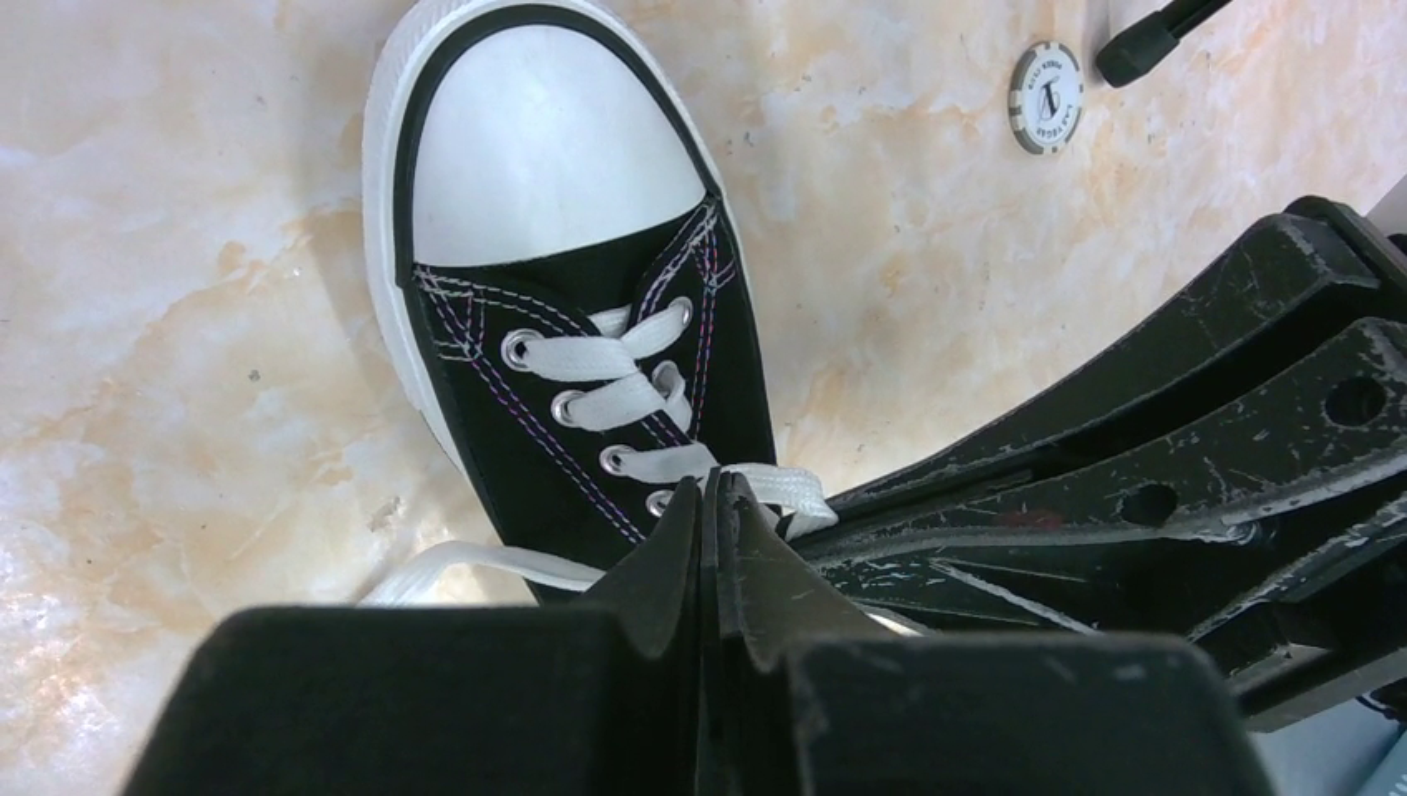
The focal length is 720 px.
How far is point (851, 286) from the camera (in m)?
0.243
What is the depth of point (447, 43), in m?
0.133
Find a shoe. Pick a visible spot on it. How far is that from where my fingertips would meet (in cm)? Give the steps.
Where the fingertips would meet: at (715, 491), depth ~ 14.9 cm
Shoe: at (555, 252), depth ~ 14.9 cm
Ahead = object depth - fingertip depth = 14.9 - 14.9 = 0.0 cm
Right of the fingertips ~ -3.3 cm
Down from the fingertips ~ -4.9 cm
Total distance = sqrt(ahead**2 + right**2 + down**2) = sqrt(0.0**2 + (-3.3)**2 + (-4.9)**2) = 5.9 cm
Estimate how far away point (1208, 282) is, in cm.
13.3
